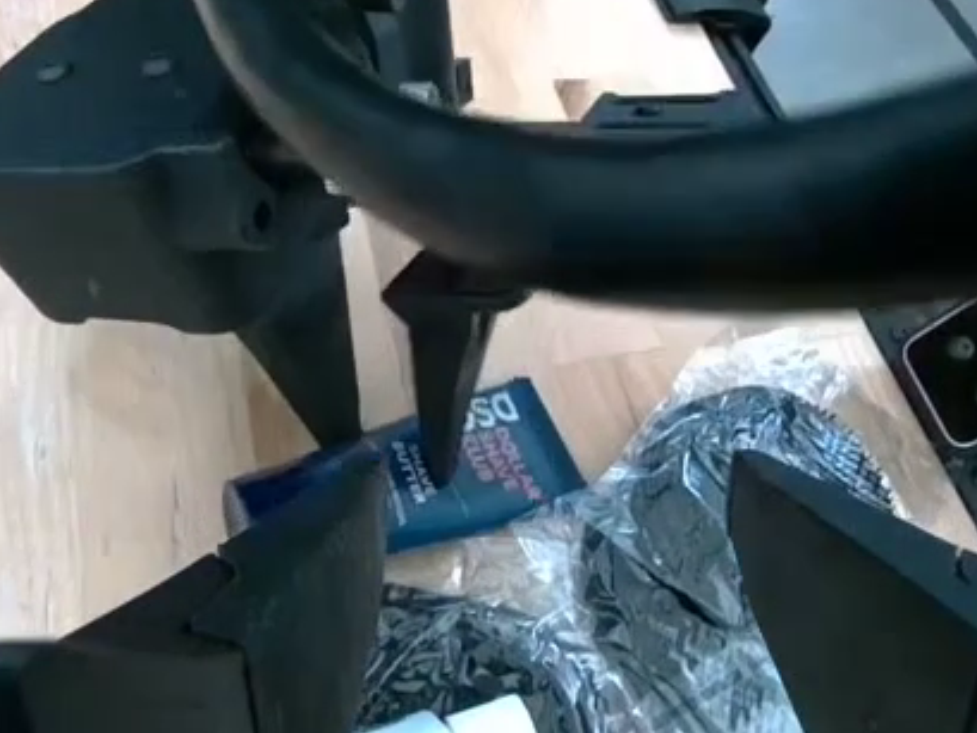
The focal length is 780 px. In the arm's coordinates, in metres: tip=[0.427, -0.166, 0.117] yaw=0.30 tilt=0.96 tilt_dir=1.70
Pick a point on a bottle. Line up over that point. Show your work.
Bottle: pixel (500, 722)
Going straight down, the gripper lands at: (428, 640)
Error right in the image ~ 0.017 m
Error up in the image ~ -0.018 m
Image right, in the arm's axes = (cos(yaw), sin(yaw)) = (cos(0.30), sin(0.30)) = (0.955, 0.296)
Image up, in the arm's axes = (-sin(yaw), cos(yaw)) = (-0.296, 0.955)
Move = error right * image right + error up * image up = 0.017 * (0.955, 0.296) + (-0.018) * (-0.296, 0.955) = (0.022, -0.012) m
New position = tip + move = (0.427, -0.166) + (0.022, -0.012) = (0.449, -0.178) m
Length of the move = sqrt(0.022**2 + (-0.012)**2) = 0.025 m
Lined up already (within 0.02 m)? 0.025 >= 0.02, so no
